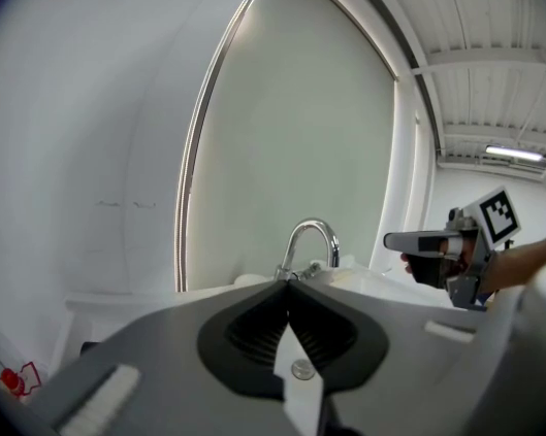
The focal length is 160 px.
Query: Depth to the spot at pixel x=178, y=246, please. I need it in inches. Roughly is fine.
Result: 16in
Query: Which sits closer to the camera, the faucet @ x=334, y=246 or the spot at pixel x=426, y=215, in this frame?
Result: the faucet @ x=334, y=246
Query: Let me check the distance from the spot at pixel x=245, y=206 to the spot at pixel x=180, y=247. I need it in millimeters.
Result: 234mm
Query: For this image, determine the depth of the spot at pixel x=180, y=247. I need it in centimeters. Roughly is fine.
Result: 41cm
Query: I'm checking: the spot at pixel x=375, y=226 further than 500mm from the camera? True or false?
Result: true
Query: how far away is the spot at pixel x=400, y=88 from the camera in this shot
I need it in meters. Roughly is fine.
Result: 0.97m
